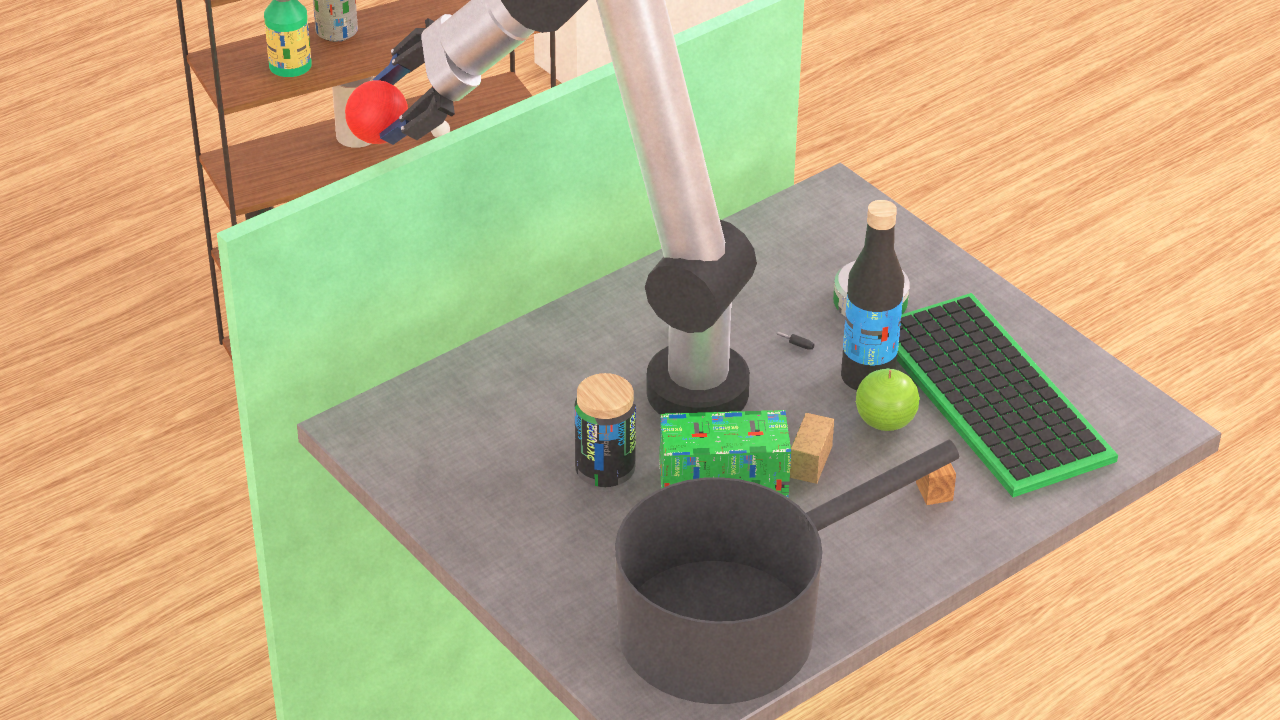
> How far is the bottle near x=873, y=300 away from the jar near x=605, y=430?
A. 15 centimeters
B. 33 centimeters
B.
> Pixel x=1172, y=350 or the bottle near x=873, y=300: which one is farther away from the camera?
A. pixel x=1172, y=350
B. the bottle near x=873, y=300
A.
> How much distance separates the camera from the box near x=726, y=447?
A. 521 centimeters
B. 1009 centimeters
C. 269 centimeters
C.
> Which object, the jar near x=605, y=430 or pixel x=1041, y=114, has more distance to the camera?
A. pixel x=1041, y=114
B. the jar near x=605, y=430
A.
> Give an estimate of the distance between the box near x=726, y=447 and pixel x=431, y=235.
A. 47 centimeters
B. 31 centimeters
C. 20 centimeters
A.
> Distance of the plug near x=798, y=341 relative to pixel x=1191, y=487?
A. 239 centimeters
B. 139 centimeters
B.
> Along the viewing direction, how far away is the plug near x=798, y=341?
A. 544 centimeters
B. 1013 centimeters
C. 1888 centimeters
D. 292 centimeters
D.
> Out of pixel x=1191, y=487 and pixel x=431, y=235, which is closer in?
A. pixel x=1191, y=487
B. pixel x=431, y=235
B.
